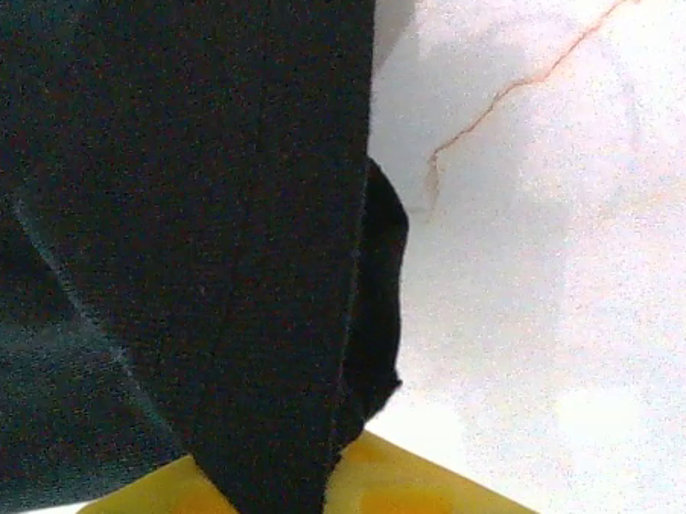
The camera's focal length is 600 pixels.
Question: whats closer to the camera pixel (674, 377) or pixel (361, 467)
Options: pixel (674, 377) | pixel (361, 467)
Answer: pixel (361, 467)

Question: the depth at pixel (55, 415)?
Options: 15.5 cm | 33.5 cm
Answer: 15.5 cm

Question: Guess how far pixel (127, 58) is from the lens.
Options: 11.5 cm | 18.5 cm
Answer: 11.5 cm

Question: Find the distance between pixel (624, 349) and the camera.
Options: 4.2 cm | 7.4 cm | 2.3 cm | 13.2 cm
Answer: 13.2 cm

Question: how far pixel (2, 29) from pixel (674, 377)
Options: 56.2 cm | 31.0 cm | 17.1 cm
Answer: 17.1 cm

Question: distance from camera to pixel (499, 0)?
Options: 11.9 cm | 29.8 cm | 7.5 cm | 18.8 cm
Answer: 11.9 cm

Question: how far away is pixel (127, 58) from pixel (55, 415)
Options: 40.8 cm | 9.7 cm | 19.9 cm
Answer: 9.7 cm

